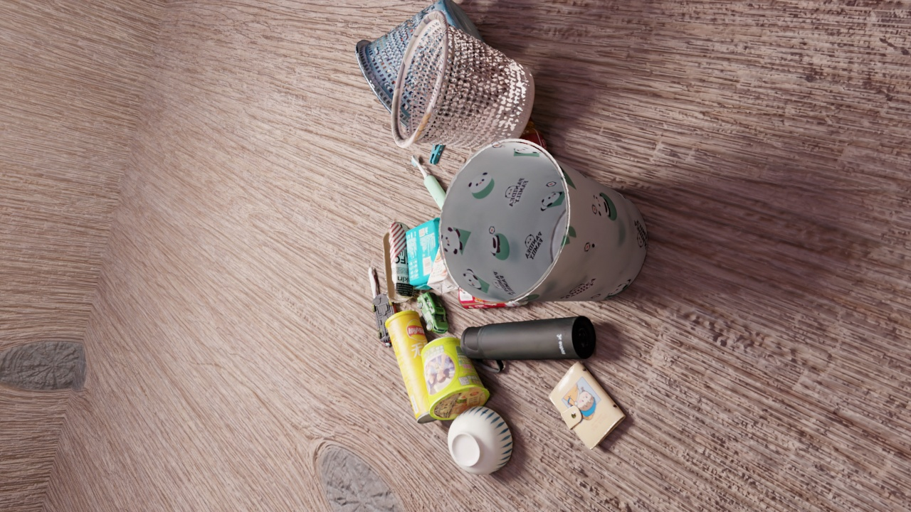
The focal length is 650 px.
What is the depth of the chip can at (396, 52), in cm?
138.0
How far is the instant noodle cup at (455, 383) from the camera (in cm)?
118.8
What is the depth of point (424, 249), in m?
1.273
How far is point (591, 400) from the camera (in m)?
1.018
